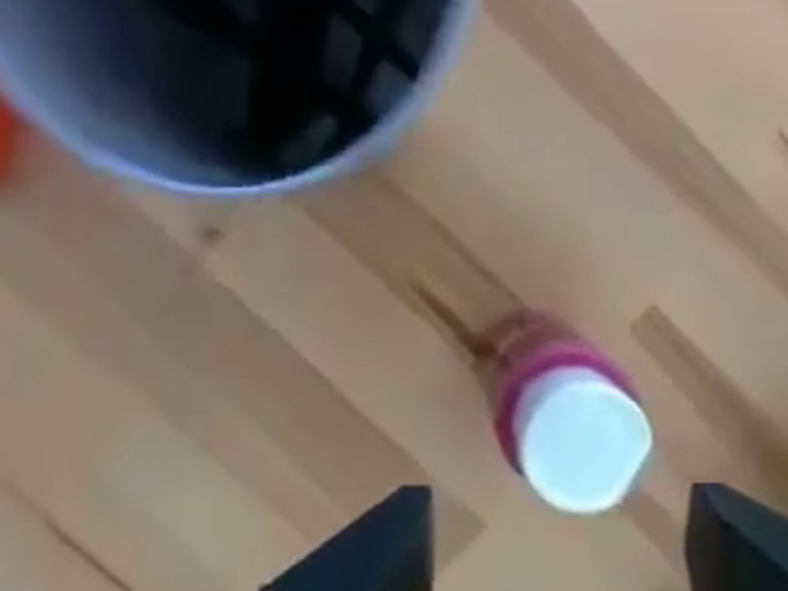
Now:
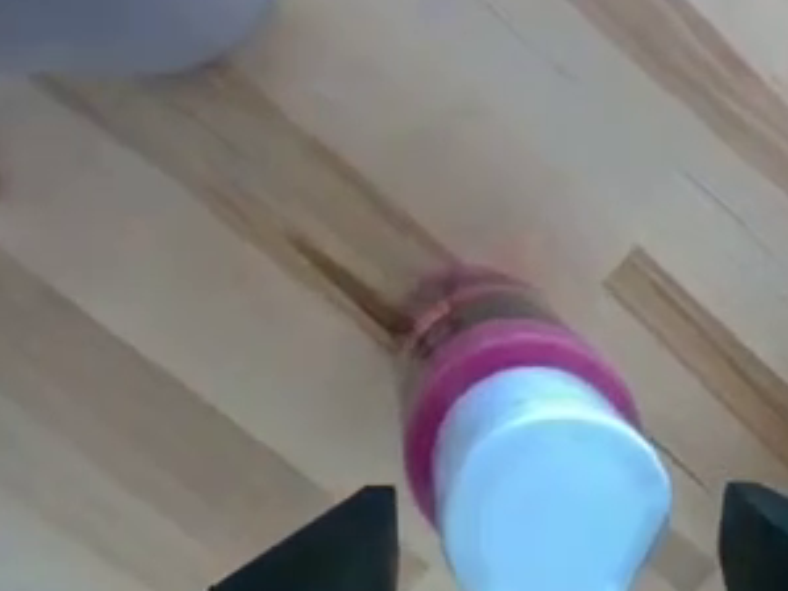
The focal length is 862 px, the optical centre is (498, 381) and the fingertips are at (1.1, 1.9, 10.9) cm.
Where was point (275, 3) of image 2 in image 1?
[414, 132]
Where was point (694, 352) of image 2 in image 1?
[691, 382]
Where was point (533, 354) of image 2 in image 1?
[574, 360]
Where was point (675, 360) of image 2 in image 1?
[677, 387]
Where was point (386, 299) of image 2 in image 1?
[476, 330]
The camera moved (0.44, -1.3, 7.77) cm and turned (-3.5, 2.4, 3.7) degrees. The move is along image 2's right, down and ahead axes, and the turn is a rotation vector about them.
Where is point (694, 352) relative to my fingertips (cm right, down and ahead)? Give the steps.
Same point in image 1: (691, 382)
Lens distortion: small
Corrected for the turn = (691, 382) rotated by (3.5, -2.4, -3.7) degrees = (652, 318)
Disparity in x = 652 - 694 = -42 px
Pixels from centre = 652 - 498 = 154 px
Depth = (focal length * move right - pixels from centre * move ahead) / disparity = (862 * 0.44 - 154 * 7.77) / (-42) = (379.28 - 1196.58) / (-42) = -817.3 / (-42) = 19.5 cm
Right of the camera = (x - centre x) * depth / focal length = (694 - 498) * 19.5 / 862 = 4.4 cm
Down from the camera = (y - centre y) * depth / focal length = (352 - 381) * 19.5 / 862 = -0.7 cm
Offset = (right, down, depth) - fingertips = (4.4, -0.7, 19.5) - (1.1, 1.9, 10.9) = (3.3, -2.6, 8.6) cm
Is that point where the fingertips would close? no
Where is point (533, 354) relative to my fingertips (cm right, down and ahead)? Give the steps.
Same point in image 1: (574, 360)
Lens distortion: small
Corrected for the turn = (574, 360) rotated by (3.5, -2.4, -3.7) degrees = (535, 304)
Disparity in y = 304 - 354 = -50 px
Pixels from centre = 304 - 381 = -77 px
Depth = (focal length * move down - pixels from centre * move ahead) / disparity = (862 * (-1.3) - (-77) * 7.77) / (-50) = (-1120.6 - (-598.29)) / (-50) = -522.31 / (-50) = 10.4 cm
Right of the camera = (x - centre x) * depth / focal length = (533 - 498) * 10.4 / 862 = 0.4 cm
Down from the camera = (y - centre y) * depth / focal length = (354 - 381) * 10.4 / 862 = -0.3 cm
Offset = (right, down, depth) - fingertips = (0.4, -0.3, 10.4) - (1.1, 1.9, 10.9) = (-0.7, -2.2, -0.5) cm
Is that point where the fingertips would close? no
